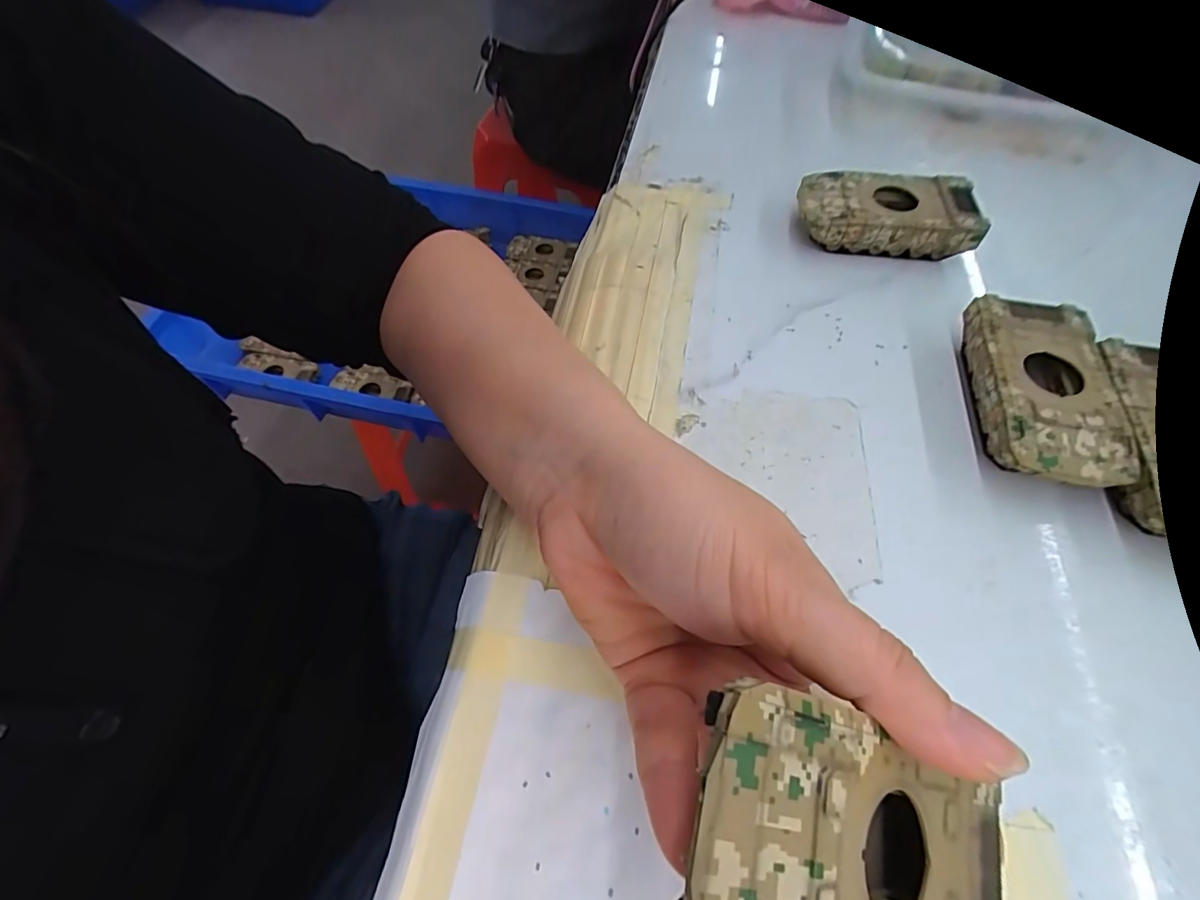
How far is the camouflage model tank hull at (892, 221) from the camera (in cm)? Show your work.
Edges: (797, 211), (989, 222)
Real span ≈ 11.3 cm
Span in the image = sqrt((989 - 797)^2 + (222 - 211)^2) = 192 px
Focal length ≈ 520 px
Distance = focal length * real span / span in the image = 520 * 11.3 / 192 = 30.6 cm
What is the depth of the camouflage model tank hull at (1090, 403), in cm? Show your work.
Edges: (1050, 305), (1050, 480)
Real span ≈ 8.0 cm
Span in the image = 480 - 305 = 175 px
Distance = focal length * real span / span in the image = 520 * 8.0 / 175 = 23.8 cm
